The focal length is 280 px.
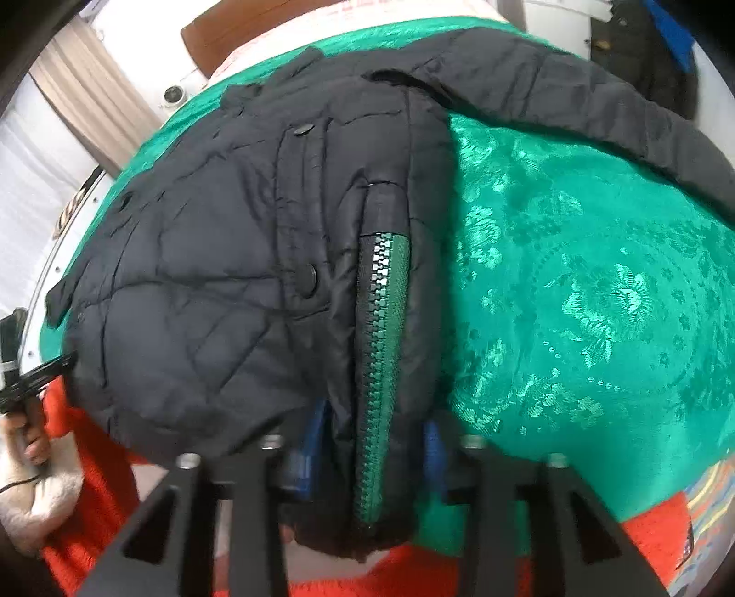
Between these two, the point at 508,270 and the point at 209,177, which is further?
the point at 209,177

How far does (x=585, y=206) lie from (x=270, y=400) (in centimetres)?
18.6

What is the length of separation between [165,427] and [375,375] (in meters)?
0.118

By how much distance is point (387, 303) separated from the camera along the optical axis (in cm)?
8.9

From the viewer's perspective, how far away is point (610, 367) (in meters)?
0.082

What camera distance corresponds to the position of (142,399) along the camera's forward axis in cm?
11.3

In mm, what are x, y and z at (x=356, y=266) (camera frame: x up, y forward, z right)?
(17, 94, -4)

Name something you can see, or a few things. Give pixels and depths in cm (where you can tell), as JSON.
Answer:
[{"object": "green blanket", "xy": [597, 299], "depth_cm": 9.6}, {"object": "jacket", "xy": [206, 256], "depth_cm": 12.6}, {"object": "wooden headboard", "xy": [239, 27]}, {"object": "green zipper", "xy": [381, 358], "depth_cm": 8.9}]

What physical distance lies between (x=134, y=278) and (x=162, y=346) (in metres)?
0.069

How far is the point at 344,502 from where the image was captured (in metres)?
0.088

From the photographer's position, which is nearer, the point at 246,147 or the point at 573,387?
the point at 573,387

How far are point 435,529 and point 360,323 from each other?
8.7 centimetres

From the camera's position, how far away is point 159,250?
13.9 cm

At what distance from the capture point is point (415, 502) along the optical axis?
0.089 metres

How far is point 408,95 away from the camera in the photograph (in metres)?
0.131

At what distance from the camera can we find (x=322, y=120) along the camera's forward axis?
137 millimetres

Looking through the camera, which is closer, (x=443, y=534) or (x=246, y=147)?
(x=443, y=534)

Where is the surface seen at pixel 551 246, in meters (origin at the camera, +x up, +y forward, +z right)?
(0.034, 0.114, 0.089)
